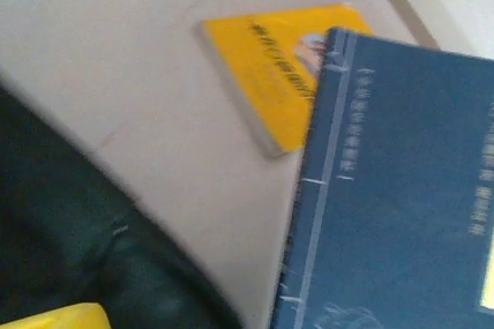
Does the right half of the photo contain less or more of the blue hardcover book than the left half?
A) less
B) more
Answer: B
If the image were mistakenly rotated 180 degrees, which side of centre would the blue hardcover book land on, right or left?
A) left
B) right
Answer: A
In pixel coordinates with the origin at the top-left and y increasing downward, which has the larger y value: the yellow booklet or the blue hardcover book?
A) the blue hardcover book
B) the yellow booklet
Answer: A
